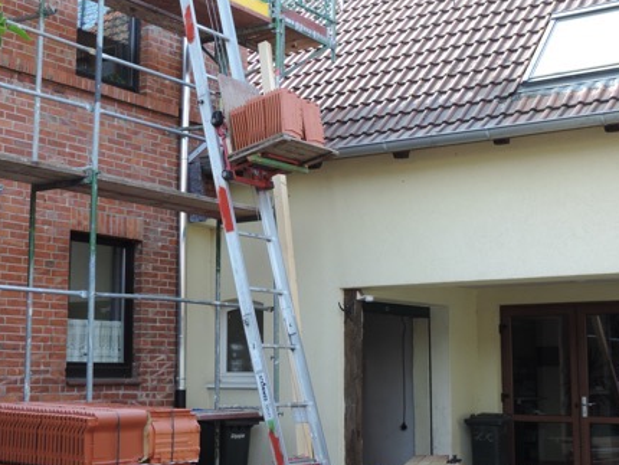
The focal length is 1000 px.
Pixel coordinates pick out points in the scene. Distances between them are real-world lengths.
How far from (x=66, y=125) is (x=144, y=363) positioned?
2.72 m

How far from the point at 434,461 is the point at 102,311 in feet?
13.4

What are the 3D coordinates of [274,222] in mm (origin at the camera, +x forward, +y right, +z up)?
(9291, -330, 94)

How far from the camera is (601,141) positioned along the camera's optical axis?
9485 mm

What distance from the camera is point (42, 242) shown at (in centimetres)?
975

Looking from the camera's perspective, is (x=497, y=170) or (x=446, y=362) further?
(x=446, y=362)

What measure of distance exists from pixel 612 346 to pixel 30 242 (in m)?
7.34

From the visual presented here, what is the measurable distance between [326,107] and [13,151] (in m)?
3.72

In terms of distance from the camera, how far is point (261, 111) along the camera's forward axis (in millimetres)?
8622

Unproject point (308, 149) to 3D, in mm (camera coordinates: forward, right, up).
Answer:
(8816, -7, 739)

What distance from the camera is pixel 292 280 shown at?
10365mm

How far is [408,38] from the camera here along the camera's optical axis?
12192 mm

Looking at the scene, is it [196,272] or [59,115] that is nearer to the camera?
[59,115]

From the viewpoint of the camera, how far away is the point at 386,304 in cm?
1187

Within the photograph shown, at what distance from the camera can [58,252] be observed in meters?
9.89

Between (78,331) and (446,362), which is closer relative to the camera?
(78,331)

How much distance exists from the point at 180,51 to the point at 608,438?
22.9 ft

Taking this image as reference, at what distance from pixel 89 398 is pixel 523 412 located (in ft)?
21.7

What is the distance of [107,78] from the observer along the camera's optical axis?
1087 cm

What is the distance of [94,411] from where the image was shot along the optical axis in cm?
651

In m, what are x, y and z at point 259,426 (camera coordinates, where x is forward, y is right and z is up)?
(11.29, -0.56, -2.20)
